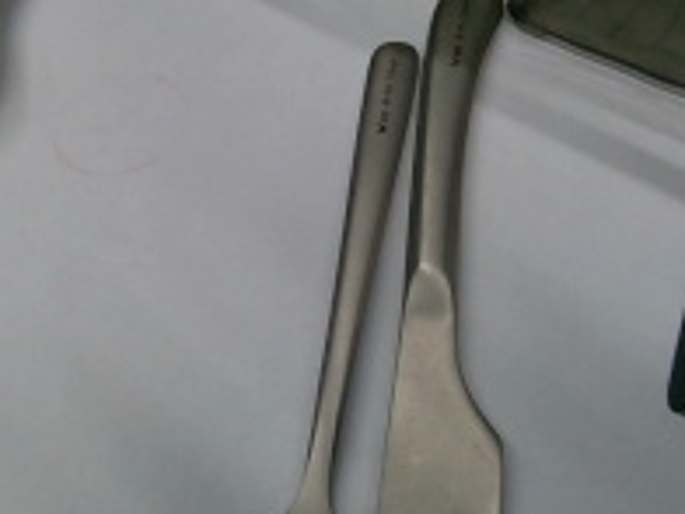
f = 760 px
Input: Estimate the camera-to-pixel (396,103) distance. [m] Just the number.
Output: 0.201
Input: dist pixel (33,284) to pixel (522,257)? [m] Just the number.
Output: 0.113
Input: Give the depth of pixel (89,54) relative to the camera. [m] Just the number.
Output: 0.224
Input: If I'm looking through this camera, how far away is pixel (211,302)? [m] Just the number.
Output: 0.171
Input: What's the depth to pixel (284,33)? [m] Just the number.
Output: 0.224
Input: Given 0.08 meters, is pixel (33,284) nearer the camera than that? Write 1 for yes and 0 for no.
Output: 0
